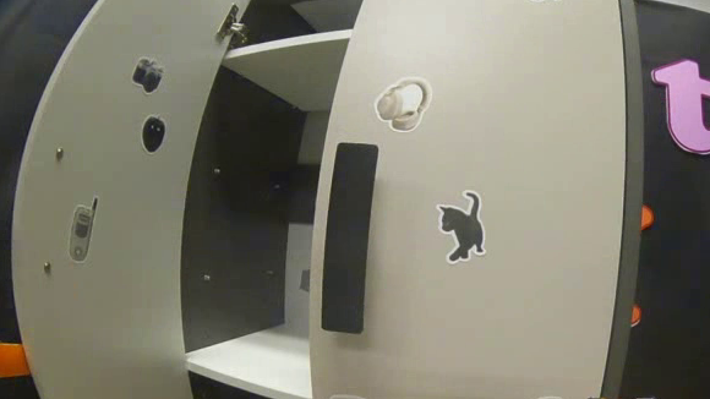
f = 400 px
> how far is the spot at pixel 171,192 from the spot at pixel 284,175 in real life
293 millimetres.
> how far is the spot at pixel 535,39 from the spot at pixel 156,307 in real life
531 millimetres.
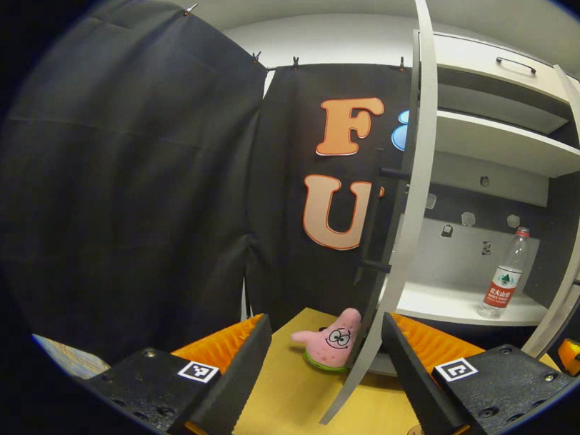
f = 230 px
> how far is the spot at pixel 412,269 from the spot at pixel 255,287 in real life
737 millimetres.
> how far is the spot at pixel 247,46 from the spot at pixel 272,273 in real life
1744 millimetres.
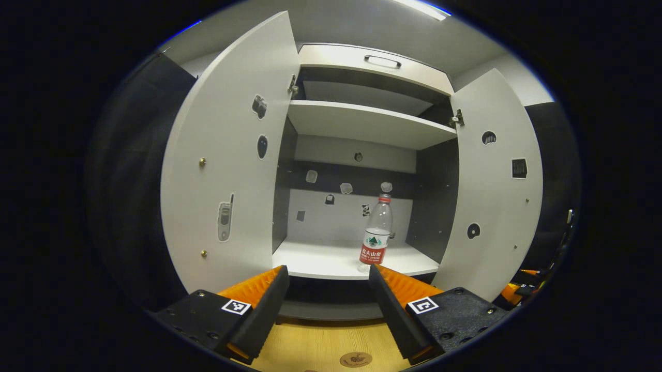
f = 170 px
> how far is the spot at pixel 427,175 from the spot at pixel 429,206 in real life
136 millimetres.
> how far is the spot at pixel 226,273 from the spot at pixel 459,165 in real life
586 millimetres.
